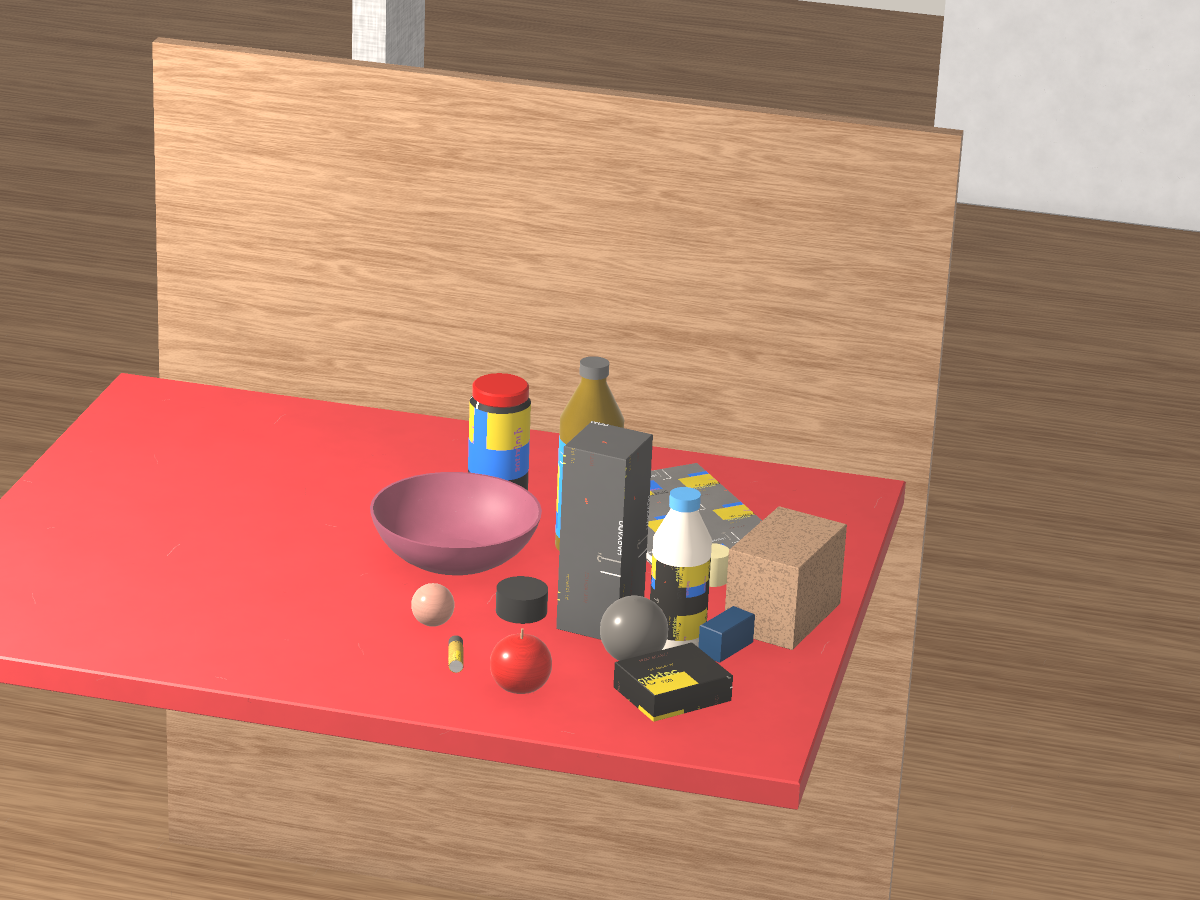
> Checking: how far is the block @ [727, 633] from my camera right now? Answer in a sentence.
Measured from the camera, the block @ [727, 633] is 3.05 meters away.
> From where this photo was taken, how far away is the box @ [787, 574]? Answer in a sentence.
From the viewpoint of this photo, the box @ [787, 574] is 3.06 meters away.
> Distance of the bowl @ [455, 521] from the lens? Answer in a sentence.
By my estimate, the bowl @ [455, 521] is 3.28 meters from the camera.
